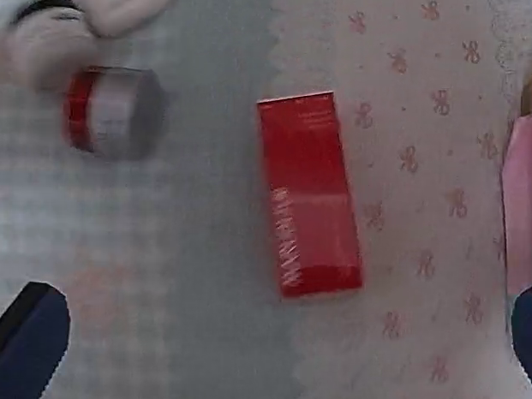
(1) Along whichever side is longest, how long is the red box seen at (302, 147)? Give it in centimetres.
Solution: I'd put the red box seen at (302, 147) at 9.8 centimetres.
